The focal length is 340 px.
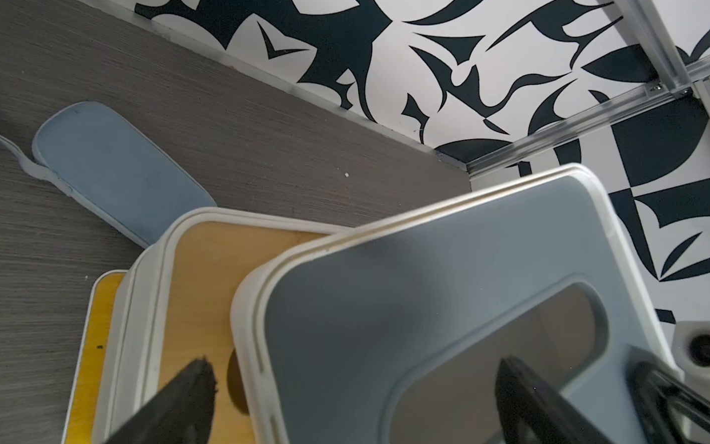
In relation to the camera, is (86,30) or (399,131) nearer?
(86,30)

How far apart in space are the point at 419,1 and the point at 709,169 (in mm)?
560

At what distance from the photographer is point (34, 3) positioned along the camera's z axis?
1.099ft

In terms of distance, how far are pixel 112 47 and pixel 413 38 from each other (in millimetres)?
408

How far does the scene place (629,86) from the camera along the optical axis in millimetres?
632

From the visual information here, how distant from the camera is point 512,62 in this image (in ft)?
1.85

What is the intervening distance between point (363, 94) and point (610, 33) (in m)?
0.40

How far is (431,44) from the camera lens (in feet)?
1.69

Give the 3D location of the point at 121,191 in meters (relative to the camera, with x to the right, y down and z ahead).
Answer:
(-0.230, -0.029, 0.324)

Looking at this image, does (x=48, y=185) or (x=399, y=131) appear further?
(x=399, y=131)

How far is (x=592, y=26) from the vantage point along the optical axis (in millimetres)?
495

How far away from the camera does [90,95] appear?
1.157 ft

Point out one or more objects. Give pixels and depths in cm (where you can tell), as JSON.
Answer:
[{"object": "grey-lidded tissue box", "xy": [432, 317]}, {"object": "bamboo-tan lid", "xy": [199, 297], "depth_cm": 13.4}, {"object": "blue-grey soft pouch", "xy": [115, 172], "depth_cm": 32.2}]

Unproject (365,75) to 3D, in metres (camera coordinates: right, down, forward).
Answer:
(0.020, -0.244, 0.572)

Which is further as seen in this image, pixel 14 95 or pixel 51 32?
pixel 51 32

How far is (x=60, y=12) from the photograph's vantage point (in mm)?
349

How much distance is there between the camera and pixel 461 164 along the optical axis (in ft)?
2.84
